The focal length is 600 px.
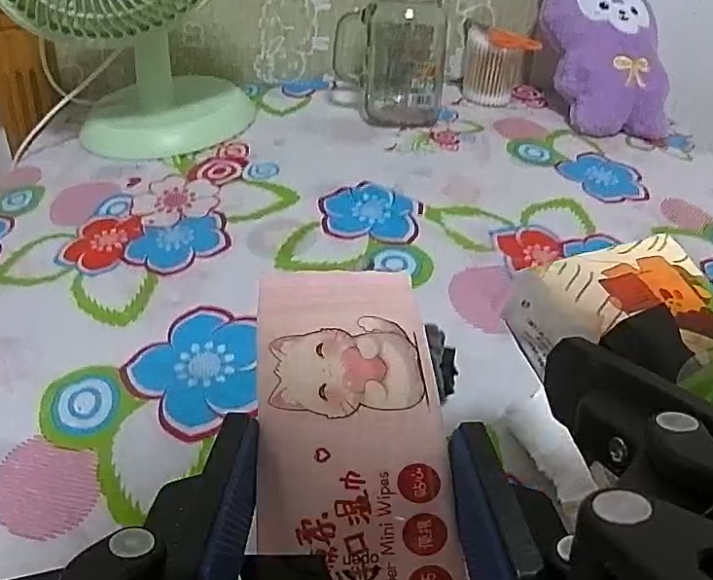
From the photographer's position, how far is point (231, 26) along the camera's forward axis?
60.7 centimetres

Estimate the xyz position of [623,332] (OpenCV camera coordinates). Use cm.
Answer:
(5.6, 0.9, 11.6)

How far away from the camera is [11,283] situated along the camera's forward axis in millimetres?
353

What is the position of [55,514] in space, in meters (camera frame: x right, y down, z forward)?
(-0.133, 0.101, 0.230)

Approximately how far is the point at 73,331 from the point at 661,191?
0.477 metres

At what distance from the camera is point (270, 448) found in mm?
118

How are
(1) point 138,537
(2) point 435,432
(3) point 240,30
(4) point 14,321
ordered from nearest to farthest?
(1) point 138,537, (2) point 435,432, (4) point 14,321, (3) point 240,30

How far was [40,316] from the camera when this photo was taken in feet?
1.080

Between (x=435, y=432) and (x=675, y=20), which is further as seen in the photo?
(x=675, y=20)

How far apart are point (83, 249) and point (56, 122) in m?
0.268

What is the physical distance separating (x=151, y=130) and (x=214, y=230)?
0.512 ft

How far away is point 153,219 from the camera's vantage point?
0.417 metres

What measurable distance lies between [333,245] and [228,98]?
24.3 cm

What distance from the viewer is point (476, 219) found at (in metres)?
0.428

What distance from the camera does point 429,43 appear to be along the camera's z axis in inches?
19.88

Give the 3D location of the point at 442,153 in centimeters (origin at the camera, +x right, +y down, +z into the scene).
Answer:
(7.5, -11.9, 51.1)

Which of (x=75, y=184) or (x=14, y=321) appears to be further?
(x=75, y=184)

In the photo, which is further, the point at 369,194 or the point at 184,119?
the point at 184,119

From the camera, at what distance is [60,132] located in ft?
1.783

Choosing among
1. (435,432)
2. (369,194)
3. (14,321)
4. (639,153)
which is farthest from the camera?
(639,153)

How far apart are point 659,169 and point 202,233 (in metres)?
0.419

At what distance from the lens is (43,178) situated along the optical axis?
0.468m

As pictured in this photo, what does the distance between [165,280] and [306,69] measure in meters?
0.382
